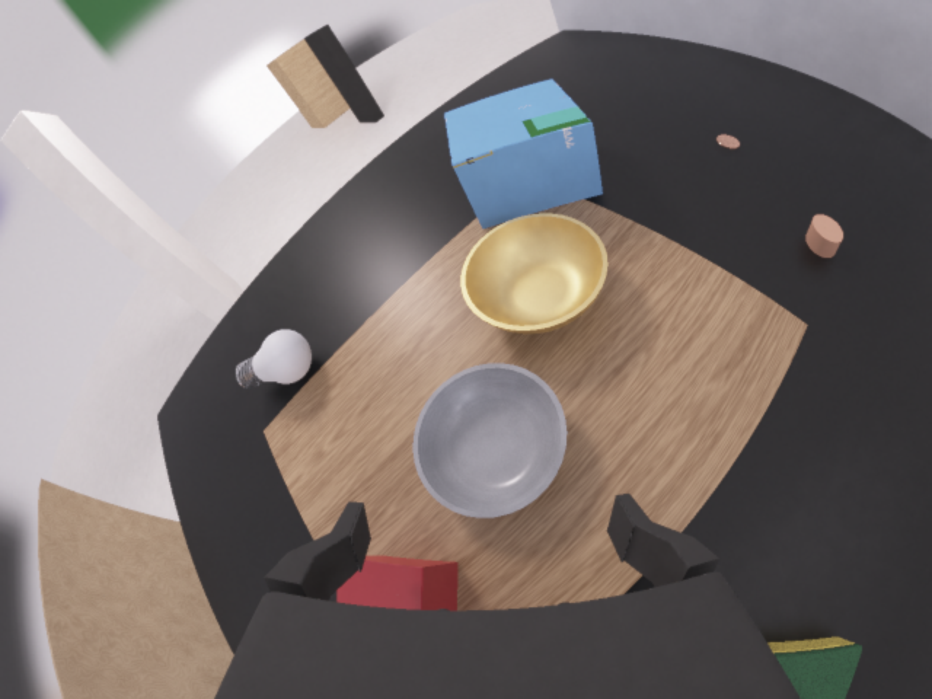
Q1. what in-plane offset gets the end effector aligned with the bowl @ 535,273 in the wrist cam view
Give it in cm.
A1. right 3.9, up 9.1

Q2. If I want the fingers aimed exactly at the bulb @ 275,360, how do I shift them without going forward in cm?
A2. left 15.7, up 2.9

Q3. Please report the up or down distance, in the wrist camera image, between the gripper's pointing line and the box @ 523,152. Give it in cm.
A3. up 17.9

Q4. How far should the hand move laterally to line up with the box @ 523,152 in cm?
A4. right 3.1

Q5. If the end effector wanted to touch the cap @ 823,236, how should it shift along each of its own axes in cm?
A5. right 24.3, up 13.9, forward 6.3

